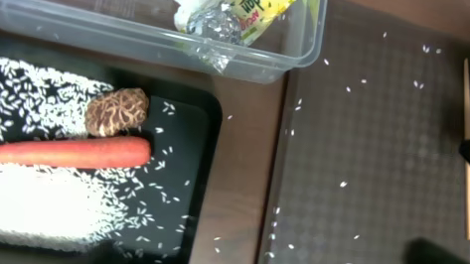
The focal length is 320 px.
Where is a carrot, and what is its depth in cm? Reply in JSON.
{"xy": [110, 152], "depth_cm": 29.9}
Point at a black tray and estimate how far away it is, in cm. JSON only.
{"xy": [193, 126], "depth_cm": 34.1}
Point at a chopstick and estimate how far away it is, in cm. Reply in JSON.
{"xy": [466, 66], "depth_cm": 43.7}
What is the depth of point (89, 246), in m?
0.307
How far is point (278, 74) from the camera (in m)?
0.345
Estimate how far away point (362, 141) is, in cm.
38.9
